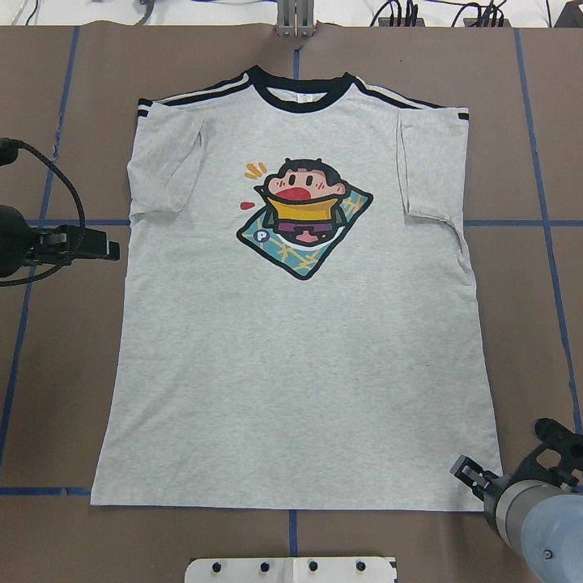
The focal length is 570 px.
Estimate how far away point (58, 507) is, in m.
0.744
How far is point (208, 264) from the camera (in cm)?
87.0
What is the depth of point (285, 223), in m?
0.898
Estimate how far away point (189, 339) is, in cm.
82.8
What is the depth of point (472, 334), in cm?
83.1
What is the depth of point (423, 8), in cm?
118.9
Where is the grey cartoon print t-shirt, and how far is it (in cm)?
(297, 323), 83.9 cm
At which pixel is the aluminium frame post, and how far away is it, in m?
(295, 18), 0.988 m
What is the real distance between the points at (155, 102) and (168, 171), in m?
0.141
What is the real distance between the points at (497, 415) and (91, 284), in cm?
62.5
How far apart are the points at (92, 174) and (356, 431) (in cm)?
59.0
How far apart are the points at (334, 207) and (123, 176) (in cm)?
35.0
